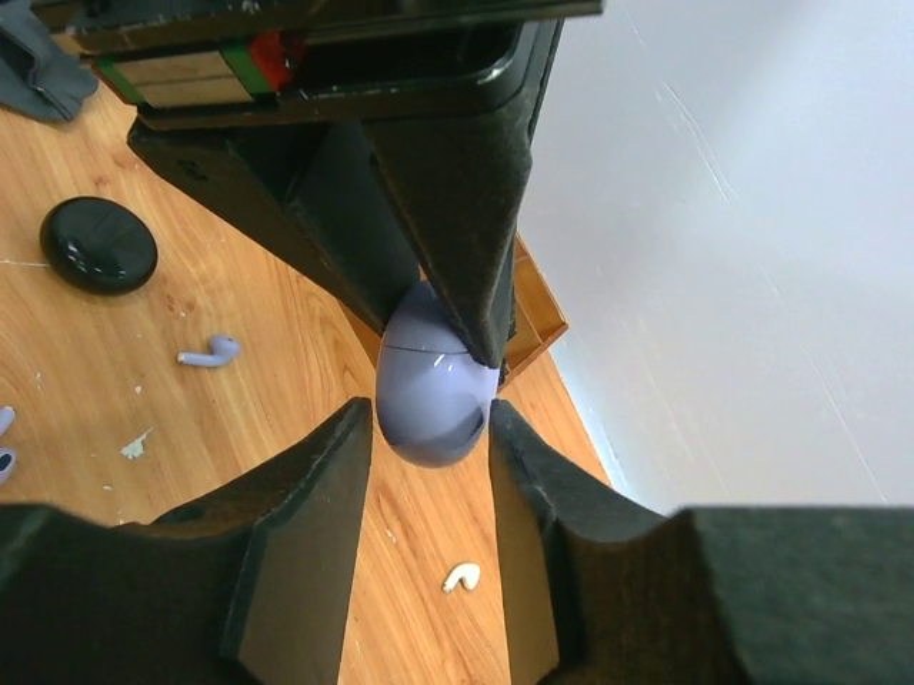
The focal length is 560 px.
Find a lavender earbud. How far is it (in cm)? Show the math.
Position in the image: (223, 348)
Endpoints: (189, 365), (237, 341)
Size in the image = √((237 - 189)² + (365 - 341)²) = 54 px
Real size ≈ 2.7 cm
Distance = focal length · real size / size in the image = 560 · 2.7 / 54 = 28.0 cm
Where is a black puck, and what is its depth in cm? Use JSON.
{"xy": [100, 249], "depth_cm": 25.4}
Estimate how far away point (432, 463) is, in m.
0.137
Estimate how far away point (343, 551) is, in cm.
11.1
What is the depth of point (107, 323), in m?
0.261
